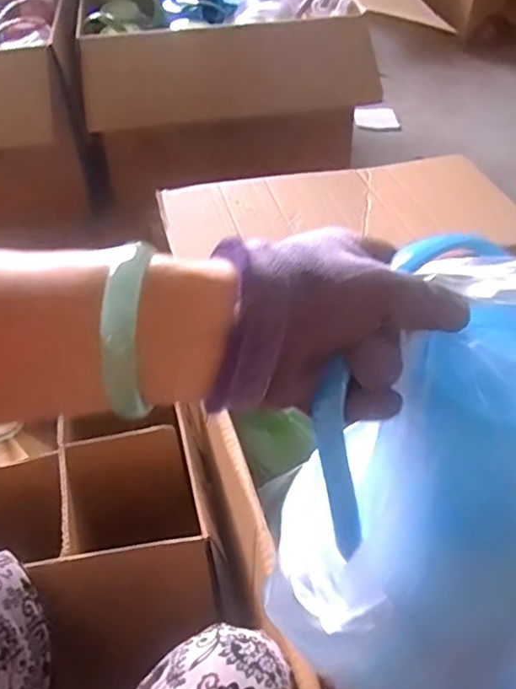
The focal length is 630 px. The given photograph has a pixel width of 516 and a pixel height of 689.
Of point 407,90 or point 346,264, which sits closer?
point 346,264

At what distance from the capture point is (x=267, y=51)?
1337 millimetres

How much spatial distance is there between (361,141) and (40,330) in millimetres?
1710

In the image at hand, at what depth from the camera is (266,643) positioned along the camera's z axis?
0.465 metres

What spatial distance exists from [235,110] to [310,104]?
168mm

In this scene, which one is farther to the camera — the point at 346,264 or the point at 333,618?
the point at 333,618

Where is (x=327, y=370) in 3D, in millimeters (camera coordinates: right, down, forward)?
(31, 12, 282)

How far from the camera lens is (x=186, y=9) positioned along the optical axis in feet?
4.644

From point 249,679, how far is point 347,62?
4.152ft

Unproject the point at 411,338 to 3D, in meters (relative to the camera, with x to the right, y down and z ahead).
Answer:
(0.069, -0.003, 0.282)

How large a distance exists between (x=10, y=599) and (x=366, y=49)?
126.4cm

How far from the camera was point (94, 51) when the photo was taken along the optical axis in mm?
1313

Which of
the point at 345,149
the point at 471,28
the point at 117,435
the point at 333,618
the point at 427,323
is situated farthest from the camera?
the point at 471,28

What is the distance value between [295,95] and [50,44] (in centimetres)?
51.9

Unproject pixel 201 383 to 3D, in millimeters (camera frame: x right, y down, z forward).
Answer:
(-22, 15, 238)

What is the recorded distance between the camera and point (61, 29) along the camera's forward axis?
4.198 feet

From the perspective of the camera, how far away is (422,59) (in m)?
1.751

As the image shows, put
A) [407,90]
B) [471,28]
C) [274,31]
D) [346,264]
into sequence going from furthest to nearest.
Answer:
[471,28] → [407,90] → [274,31] → [346,264]

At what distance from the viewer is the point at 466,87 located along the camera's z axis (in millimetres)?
1813

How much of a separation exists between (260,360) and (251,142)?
1288 millimetres

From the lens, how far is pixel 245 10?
1322 millimetres

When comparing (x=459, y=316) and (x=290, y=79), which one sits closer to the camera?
(x=459, y=316)

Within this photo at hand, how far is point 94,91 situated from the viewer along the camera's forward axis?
1267 millimetres
